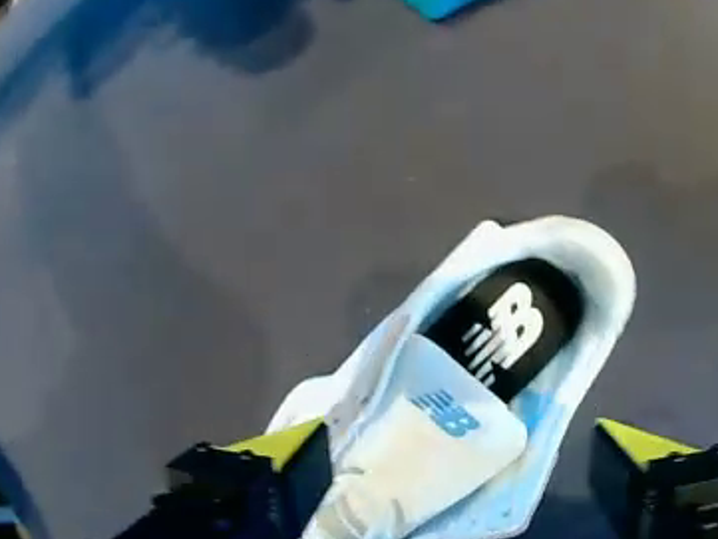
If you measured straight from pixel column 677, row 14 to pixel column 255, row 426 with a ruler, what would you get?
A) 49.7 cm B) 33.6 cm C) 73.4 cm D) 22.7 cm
A) 49.7 cm

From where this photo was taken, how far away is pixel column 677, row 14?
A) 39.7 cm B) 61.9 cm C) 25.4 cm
C) 25.4 cm

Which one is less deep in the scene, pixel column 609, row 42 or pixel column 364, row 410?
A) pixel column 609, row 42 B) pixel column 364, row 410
B) pixel column 364, row 410

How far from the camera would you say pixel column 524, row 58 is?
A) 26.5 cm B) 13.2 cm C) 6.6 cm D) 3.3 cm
A) 26.5 cm

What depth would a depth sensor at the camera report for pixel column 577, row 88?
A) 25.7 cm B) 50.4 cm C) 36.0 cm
A) 25.7 cm

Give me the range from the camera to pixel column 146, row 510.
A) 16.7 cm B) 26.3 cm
B) 26.3 cm

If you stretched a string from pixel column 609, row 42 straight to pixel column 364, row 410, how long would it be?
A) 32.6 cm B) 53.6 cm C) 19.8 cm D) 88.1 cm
A) 32.6 cm

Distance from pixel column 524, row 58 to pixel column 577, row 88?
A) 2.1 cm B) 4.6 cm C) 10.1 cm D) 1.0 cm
B) 4.6 cm

